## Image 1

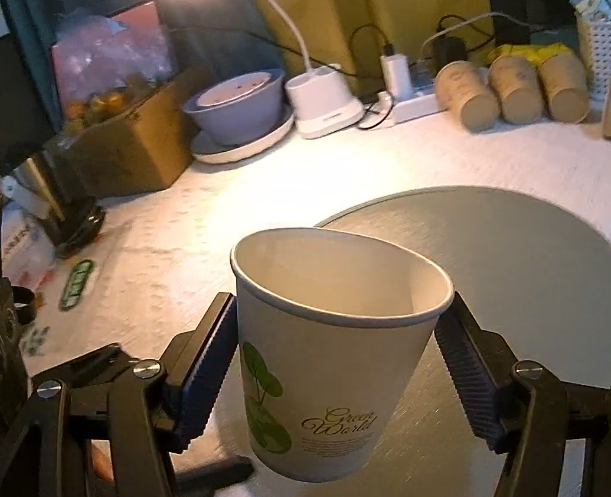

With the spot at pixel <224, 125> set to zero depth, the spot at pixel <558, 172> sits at -21 centimetres.
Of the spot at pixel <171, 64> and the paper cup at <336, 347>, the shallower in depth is the paper cup at <336, 347>.
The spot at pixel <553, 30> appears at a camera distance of 41 centimetres.
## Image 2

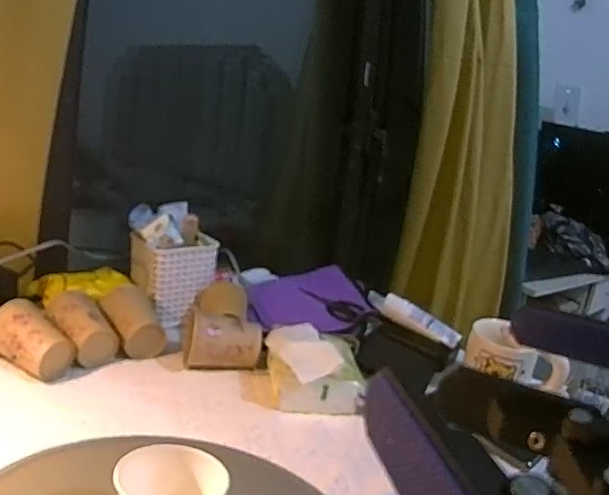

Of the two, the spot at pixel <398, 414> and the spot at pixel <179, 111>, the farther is the spot at pixel <179, 111>.
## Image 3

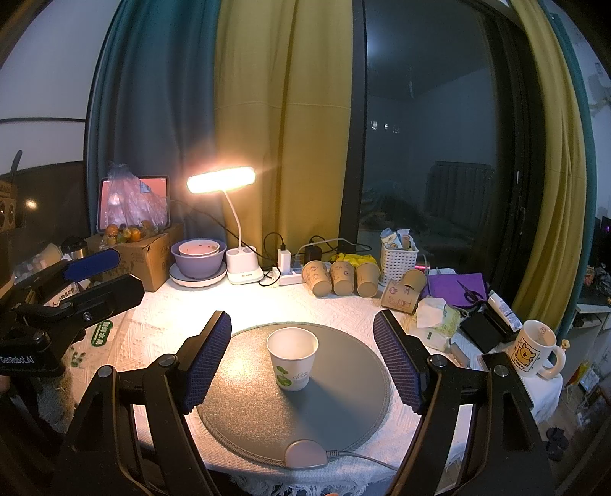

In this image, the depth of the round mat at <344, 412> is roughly 28 centimetres.
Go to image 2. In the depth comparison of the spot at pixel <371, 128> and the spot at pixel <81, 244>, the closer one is the spot at pixel <81, 244>.
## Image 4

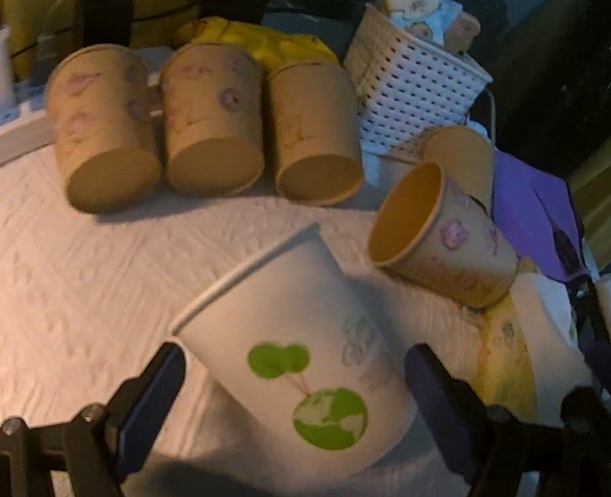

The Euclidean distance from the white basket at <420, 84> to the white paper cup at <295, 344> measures 22 centimetres.
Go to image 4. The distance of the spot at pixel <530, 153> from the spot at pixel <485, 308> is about 75 centimetres.
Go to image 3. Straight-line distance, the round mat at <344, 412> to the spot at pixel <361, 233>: 60 centimetres.
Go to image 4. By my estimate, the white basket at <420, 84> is 22 centimetres from the camera.
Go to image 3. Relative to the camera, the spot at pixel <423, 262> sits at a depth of 63 centimetres.
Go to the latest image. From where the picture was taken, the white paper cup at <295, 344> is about 9 centimetres away.
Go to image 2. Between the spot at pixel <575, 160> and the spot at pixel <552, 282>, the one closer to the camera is the spot at pixel <552, 282>.
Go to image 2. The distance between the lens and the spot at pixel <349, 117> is 133 centimetres.
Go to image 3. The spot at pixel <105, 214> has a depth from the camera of 50 centimetres.
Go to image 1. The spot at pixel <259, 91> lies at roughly 47 centimetres from the camera.
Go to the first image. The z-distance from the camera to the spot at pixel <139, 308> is 34 centimetres.
